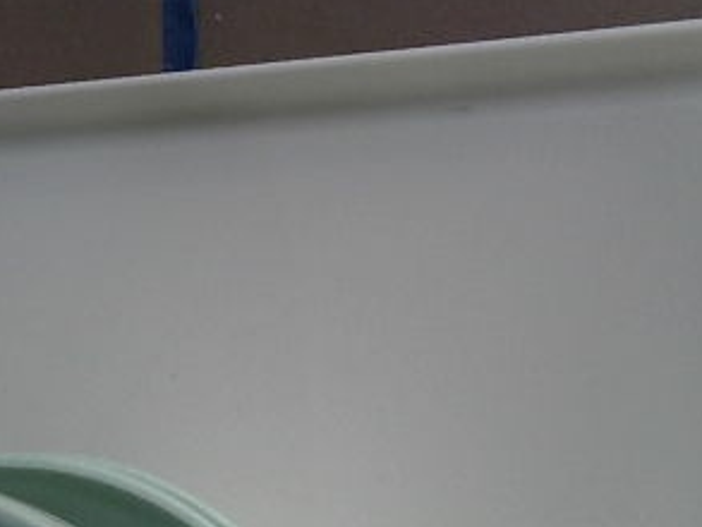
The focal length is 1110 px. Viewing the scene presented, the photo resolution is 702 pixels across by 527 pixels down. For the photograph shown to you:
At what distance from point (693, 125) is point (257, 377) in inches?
4.63

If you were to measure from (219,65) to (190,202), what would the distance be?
3.7cm

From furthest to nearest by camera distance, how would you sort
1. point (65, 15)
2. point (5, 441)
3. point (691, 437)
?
point (65, 15)
point (5, 441)
point (691, 437)

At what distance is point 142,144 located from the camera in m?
0.288

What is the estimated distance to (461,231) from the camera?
0.273 metres

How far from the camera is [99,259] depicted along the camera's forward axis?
0.285m

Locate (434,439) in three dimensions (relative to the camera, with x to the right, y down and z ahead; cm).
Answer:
(2.0, 4.2, 26.5)

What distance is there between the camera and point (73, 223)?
28.8 cm

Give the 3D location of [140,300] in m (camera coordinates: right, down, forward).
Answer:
(-0.054, 0.009, 0.281)

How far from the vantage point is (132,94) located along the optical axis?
0.288m

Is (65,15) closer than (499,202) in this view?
No

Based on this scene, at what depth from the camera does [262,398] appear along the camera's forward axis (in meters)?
0.273

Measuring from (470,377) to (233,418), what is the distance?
0.192 feet

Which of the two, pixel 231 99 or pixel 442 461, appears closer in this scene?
pixel 442 461

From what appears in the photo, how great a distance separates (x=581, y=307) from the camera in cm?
26.6

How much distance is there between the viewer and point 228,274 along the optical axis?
0.917 ft

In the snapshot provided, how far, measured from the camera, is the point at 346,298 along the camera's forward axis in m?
0.274

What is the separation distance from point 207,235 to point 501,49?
84 millimetres

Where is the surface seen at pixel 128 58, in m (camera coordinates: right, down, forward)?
(-0.059, -0.055, 0.295)

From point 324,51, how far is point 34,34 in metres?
0.081

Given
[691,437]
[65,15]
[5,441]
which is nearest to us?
[691,437]
